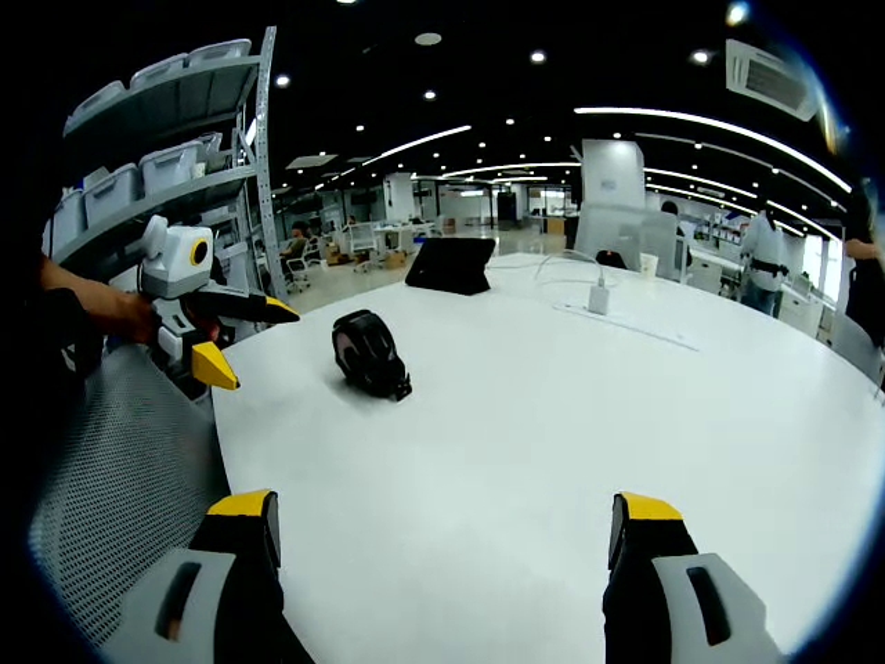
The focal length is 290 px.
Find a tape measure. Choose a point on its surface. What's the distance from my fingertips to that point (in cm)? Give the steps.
Where the fingertips would meet: at (453, 487), depth ~ 12.5 cm
Tape measure: at (368, 353), depth ~ 29.8 cm
Forward = object depth - fingertip depth = 29.8 - 12.5 = 17.3 cm
Right of the fingertips ~ -8.4 cm
Down from the fingertips ~ -6.2 cm
Straight-line distance = sqrt(forward**2 + right**2 + down**2) = sqrt(17.3**2 + (-8.4)**2 + (-6.2)**2) = 20.2 cm
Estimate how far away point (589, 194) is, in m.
4.022
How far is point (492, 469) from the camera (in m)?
0.217
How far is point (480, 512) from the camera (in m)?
0.182
